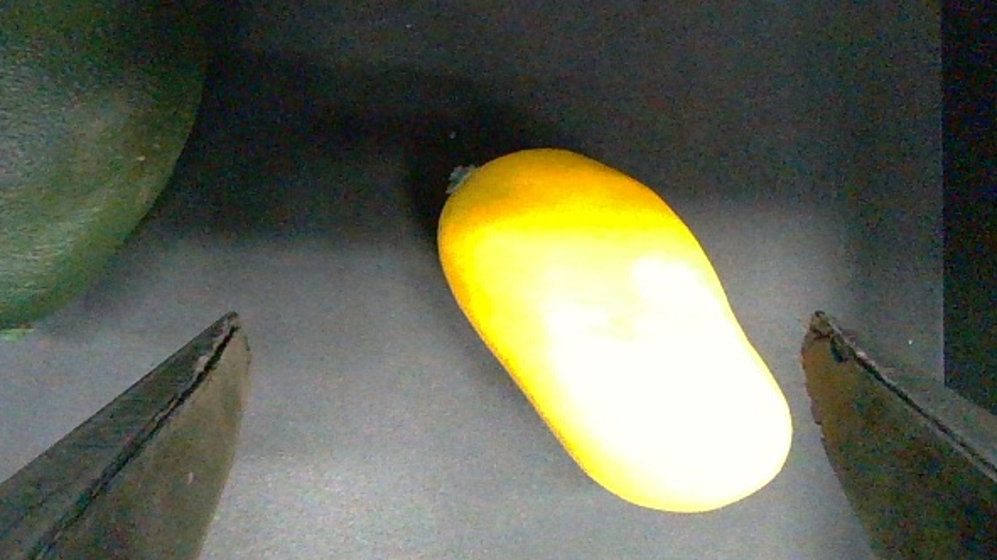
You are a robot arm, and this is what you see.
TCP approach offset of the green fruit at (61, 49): 5.0 centimeters
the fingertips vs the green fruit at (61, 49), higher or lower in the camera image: Lower
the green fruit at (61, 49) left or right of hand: Left
